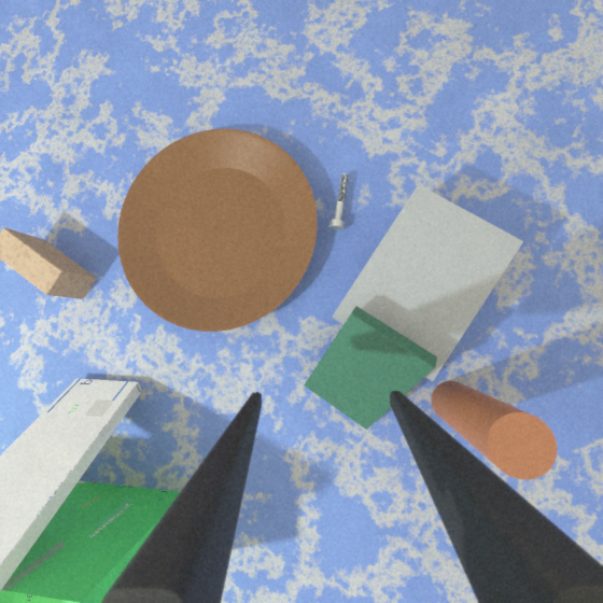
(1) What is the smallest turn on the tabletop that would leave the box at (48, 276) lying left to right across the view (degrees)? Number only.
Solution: 34
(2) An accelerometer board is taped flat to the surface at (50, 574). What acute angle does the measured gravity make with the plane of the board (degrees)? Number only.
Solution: 0
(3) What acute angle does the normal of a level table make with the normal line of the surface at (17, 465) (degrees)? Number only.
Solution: 52
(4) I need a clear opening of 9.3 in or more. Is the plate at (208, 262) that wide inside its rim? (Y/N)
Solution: N
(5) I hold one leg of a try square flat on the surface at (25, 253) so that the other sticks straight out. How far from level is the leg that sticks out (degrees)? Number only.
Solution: 89
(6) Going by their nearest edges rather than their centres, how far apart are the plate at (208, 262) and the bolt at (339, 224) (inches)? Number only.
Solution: 0.5
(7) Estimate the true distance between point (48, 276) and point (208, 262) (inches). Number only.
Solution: 4.6
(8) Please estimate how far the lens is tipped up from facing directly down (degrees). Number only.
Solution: 9
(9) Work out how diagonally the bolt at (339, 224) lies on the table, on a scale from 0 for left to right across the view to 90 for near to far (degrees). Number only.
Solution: 80
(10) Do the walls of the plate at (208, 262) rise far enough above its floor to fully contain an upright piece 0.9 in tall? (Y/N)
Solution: N
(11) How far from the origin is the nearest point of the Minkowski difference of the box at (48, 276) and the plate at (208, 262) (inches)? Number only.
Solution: 1.4
